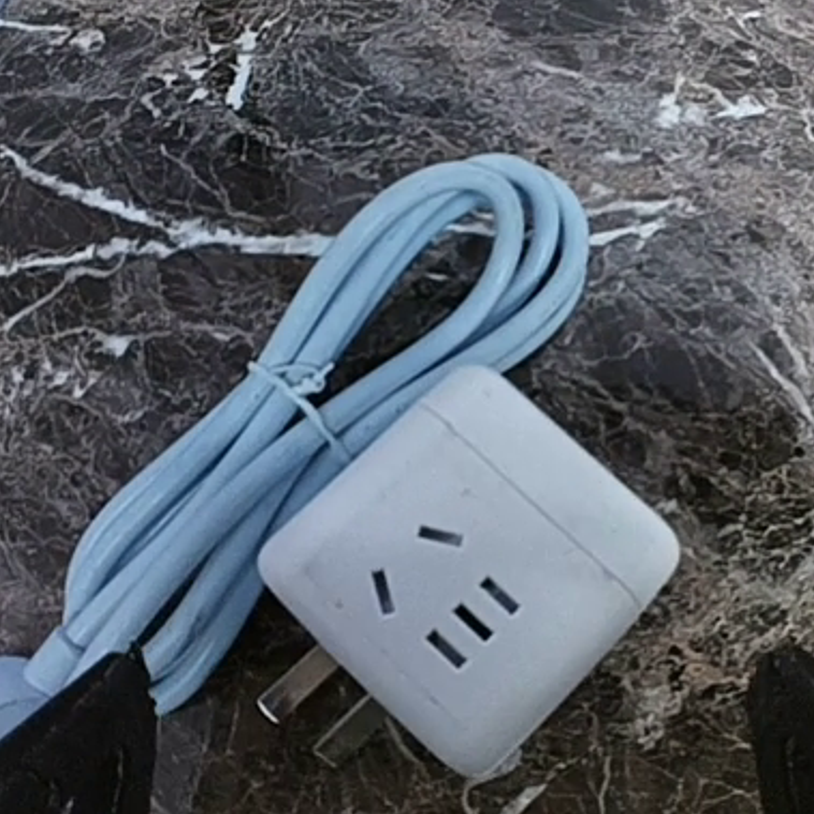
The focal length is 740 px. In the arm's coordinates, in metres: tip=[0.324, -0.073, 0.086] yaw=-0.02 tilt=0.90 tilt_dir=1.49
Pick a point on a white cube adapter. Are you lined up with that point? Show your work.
White cube adapter: pixel (475, 561)
Spot straight below the gripper: (456, 698)
Gap right in the image: about 0.004 m
Gap up in the image: about 0.023 m
Image right, in the arm's axes = (cos(yaw), sin(yaw)) = (cos(-0.02), sin(-0.02)) = (1.000, -0.020)
Image up, in the arm's axes = (-sin(yaw), cos(yaw)) = (0.020, 1.000)
Move = gap right * image right + gap up * image up = 0.004 * (1.000, -0.020) + 0.023 * (0.020, 1.000) = (0.004, 0.023) m
Goal = tip + move = (0.324, -0.073) + (0.004, 0.023) = (0.328, -0.050) m
Distance to move = sqrt(0.004^2 + 0.023^2) = 0.023 m
Lined up (within 0.02 m)? 0.023 >= 0.02, so no
